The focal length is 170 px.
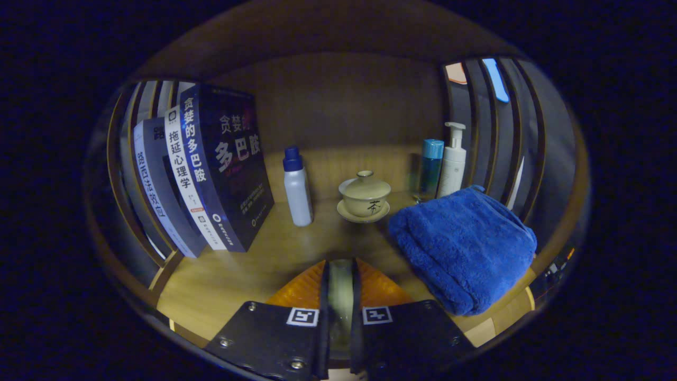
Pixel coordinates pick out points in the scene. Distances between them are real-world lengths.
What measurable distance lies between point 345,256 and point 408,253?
0.260 ft

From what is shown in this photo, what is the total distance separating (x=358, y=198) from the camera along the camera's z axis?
9.33 inches

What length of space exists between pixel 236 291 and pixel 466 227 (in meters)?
0.284

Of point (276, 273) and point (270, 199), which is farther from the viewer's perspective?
point (270, 199)

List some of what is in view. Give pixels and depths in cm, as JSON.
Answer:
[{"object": "countertop", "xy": [232, 274], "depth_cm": 17.2}, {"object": "folded blue towel", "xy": [465, 249], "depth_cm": 12.6}, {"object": "teal bottle", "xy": [431, 169], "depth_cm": 27.0}, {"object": "grey bottle", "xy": [297, 189], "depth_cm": 23.8}, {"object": "lidded teacup", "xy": [365, 198], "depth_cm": 23.5}]

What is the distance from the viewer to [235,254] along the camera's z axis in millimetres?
208

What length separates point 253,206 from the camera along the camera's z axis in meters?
0.255

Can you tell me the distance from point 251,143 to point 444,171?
0.348m

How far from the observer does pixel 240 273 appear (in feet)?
0.579

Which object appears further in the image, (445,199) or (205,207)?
(445,199)

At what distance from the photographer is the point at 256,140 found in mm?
271

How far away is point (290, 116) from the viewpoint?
0.273 m

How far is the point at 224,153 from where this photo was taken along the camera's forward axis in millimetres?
179

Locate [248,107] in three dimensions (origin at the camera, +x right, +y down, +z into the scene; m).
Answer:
(-0.163, -0.179, 0.228)

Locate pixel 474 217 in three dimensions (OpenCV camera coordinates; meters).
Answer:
(0.166, 0.030, 0.172)

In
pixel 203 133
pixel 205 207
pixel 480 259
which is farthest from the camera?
pixel 205 207

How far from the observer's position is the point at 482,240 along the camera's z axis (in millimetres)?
136

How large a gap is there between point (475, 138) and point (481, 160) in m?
0.048
